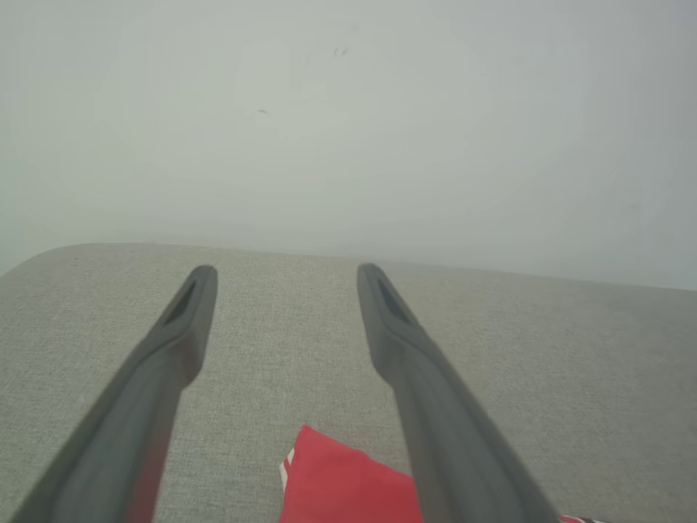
Pixel 194,492 appears at a camera distance of 19.8 centimetres.
From the lens, pixel 514,387 is about 31.0 centimetres away.
Pixel 559,226 sits 67.1 centimetres from the camera.
Seen from the camera, pixel 450,399 lies at a depth of 6.7 centimetres.
